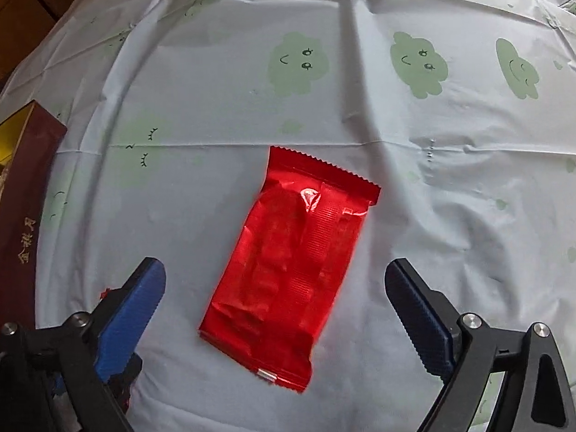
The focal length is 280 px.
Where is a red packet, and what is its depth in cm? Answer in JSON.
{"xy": [294, 263], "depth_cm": 12.9}
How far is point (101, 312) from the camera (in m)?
0.07
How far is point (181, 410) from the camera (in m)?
0.12
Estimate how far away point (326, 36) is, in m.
0.20
